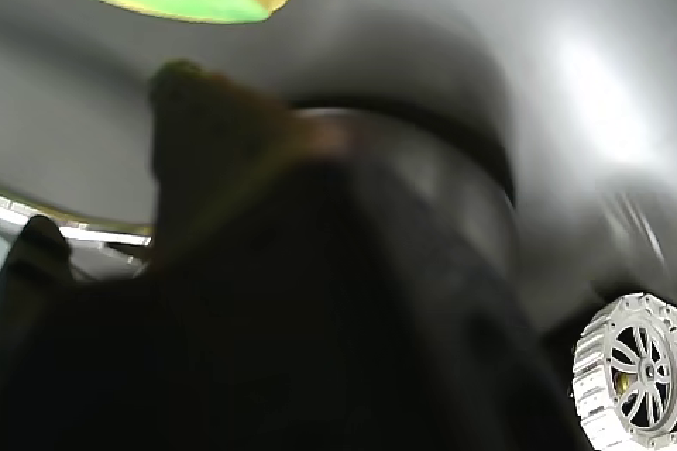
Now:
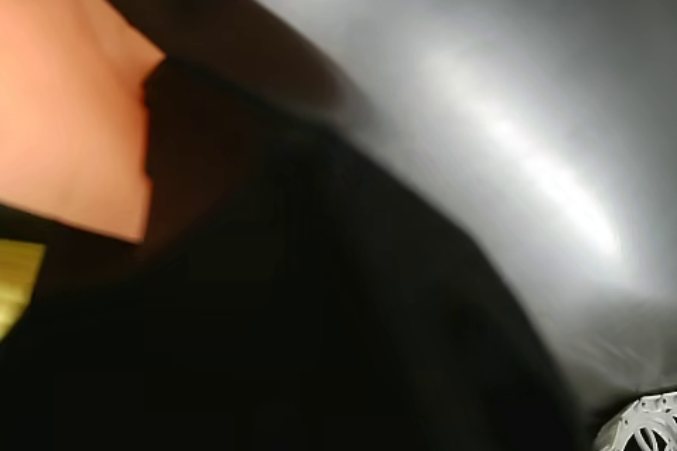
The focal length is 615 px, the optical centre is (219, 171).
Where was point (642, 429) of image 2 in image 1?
[641, 328]
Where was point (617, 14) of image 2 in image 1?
out of view
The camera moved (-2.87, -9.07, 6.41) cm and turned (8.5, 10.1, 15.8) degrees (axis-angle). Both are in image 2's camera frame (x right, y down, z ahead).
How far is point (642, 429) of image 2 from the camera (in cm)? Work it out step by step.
Same point in image 1: (641, 328)
Lens distortion: too large to triangulate
Estimated depth ≈ 28.3 cm
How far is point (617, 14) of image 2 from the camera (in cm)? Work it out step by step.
Same point in image 1: out of view, so can't triangulate
Estimated depth ≈ 12.2 cm
